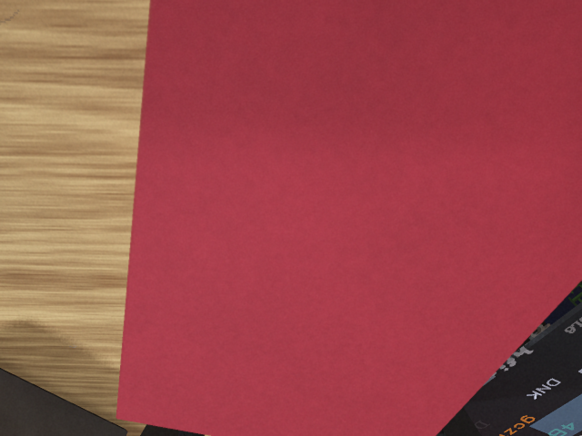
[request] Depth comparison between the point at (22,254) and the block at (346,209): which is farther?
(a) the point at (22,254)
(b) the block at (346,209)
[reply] (a) the point at (22,254)
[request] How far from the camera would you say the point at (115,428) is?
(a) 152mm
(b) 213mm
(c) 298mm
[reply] (a) 152mm
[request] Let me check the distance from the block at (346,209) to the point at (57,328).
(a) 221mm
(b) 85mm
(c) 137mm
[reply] (c) 137mm
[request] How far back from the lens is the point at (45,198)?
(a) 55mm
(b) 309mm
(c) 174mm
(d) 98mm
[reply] (d) 98mm
